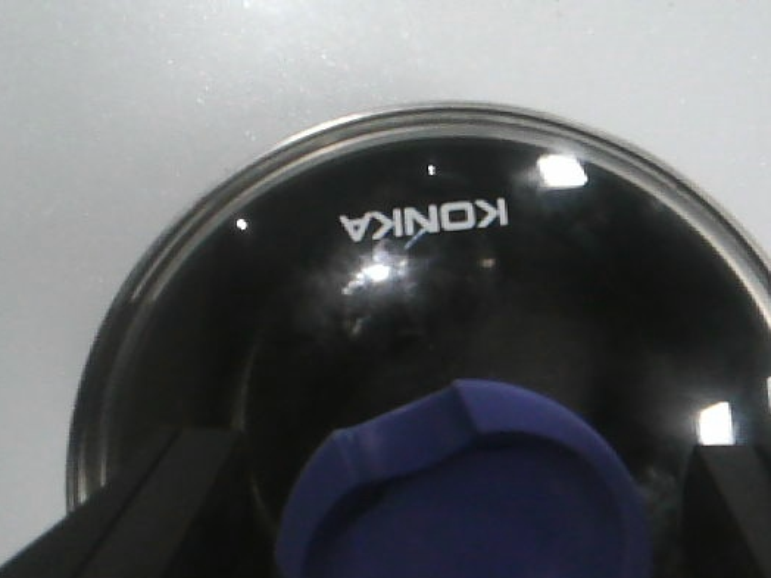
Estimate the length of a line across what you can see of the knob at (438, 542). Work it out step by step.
Real size ≈ 5.7 cm
Edges: (277, 542), (649, 542)
Apparent size = 649 − 277 = 372 px
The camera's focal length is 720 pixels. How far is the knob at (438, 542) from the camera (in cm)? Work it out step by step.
Distance from the camera = focal length × real size / apparent size = 720 × 5.7 / 372 = 11.0 cm
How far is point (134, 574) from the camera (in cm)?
7.8
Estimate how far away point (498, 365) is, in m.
0.154
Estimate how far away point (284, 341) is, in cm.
15.4
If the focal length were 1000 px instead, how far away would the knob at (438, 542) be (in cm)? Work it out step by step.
Distance from the camera = focal length × real size / apparent size = 1000 × 5.7 / 372 = 15.3 cm
